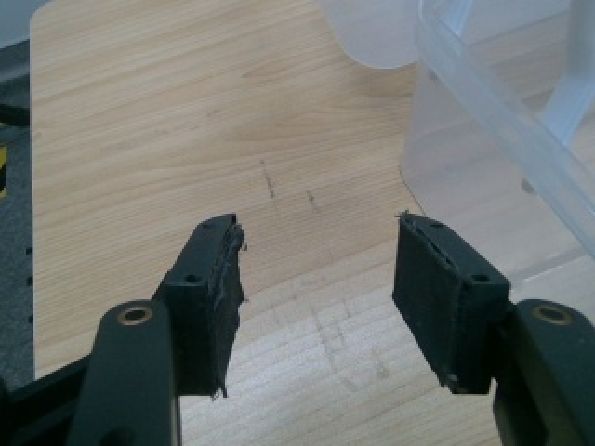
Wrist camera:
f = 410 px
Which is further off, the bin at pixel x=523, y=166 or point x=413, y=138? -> point x=413, y=138
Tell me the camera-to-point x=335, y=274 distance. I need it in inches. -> 8.5 in
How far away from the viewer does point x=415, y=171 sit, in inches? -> 8.8 in
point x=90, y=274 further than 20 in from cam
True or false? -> false
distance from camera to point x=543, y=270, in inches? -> 8.1 in
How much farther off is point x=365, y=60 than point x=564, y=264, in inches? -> 2.5 in
